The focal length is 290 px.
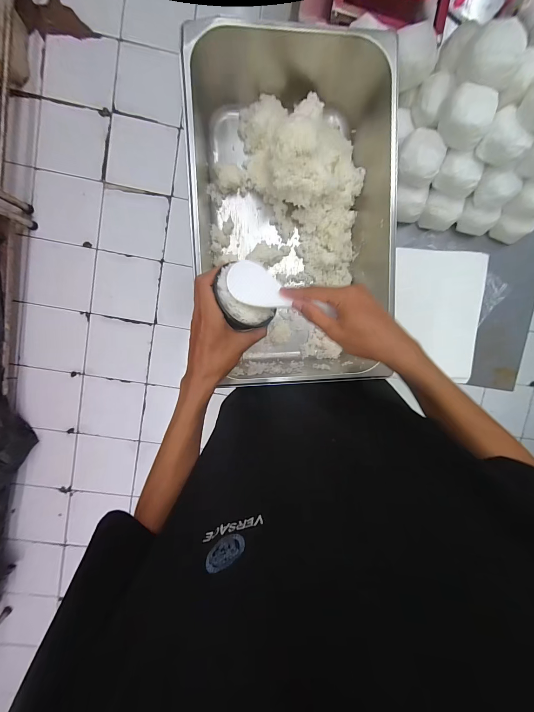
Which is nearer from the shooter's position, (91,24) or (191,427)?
(191,427)

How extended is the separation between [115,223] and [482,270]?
4.707 ft

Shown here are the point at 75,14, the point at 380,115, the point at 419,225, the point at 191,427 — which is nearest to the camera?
the point at 191,427

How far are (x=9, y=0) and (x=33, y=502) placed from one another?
2.120m

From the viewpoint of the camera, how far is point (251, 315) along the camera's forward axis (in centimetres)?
35.9

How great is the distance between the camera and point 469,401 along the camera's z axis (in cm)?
32.7

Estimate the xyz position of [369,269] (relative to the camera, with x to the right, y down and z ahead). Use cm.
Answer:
(18.7, -15.7, 52.0)

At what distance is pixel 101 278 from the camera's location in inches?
52.91

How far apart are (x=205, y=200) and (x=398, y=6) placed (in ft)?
2.081

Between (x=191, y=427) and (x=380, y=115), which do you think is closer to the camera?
(x=191, y=427)

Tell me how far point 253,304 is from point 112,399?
4.371 feet

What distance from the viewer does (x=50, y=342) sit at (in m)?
1.330

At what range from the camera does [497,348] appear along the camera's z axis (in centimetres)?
66.0

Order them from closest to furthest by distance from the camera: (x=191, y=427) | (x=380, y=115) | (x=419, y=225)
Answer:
(x=191, y=427) < (x=380, y=115) < (x=419, y=225)

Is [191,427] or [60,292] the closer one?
[191,427]

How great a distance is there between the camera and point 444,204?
54.6cm

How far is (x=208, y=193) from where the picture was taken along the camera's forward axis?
1.677 feet

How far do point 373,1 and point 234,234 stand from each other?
2.025ft

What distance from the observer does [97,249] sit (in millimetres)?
1324

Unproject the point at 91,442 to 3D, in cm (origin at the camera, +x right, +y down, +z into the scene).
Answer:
(-88.1, 43.5, 143.4)

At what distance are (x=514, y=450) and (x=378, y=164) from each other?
1.529 ft

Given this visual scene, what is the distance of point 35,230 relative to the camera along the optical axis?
4.266 feet

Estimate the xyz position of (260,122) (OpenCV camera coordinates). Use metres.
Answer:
(-0.012, -0.415, 0.508)
